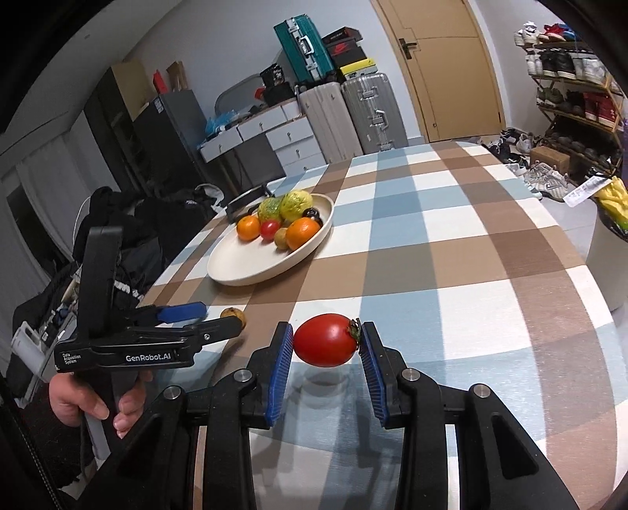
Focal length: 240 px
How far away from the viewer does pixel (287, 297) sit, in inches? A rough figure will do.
Around 9 inches.
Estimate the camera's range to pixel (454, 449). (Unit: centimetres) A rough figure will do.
Approximately 9 centimetres.
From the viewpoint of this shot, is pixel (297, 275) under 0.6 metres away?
Yes.
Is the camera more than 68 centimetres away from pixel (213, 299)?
No.
